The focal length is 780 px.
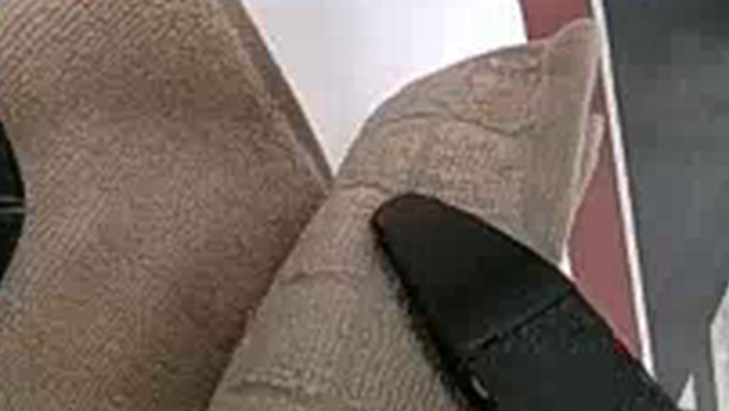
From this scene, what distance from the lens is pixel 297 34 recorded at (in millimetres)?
307

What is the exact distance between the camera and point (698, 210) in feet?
13.558

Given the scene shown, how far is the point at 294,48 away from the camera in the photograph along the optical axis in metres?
0.306

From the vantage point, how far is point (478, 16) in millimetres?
418

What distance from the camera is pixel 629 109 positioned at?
10.510 ft

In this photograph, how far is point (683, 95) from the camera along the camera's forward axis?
12.684 feet

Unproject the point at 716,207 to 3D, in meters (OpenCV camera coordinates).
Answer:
(1.876, 0.010, 4.417)

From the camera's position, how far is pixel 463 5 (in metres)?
0.406

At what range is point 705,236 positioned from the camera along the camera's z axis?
4.227 m

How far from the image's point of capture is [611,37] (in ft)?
9.964

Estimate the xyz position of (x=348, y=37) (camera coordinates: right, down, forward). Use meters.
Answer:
(-0.008, -0.071, 0.333)
